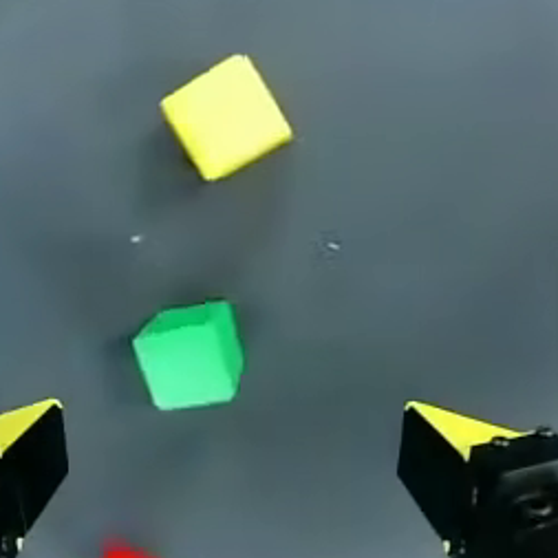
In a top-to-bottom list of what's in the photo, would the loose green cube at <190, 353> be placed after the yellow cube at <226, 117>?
yes
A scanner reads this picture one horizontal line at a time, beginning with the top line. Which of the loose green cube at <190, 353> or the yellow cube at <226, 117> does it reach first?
the yellow cube
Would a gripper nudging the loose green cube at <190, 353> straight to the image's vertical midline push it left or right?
right
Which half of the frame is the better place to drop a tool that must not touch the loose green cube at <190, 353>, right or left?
right
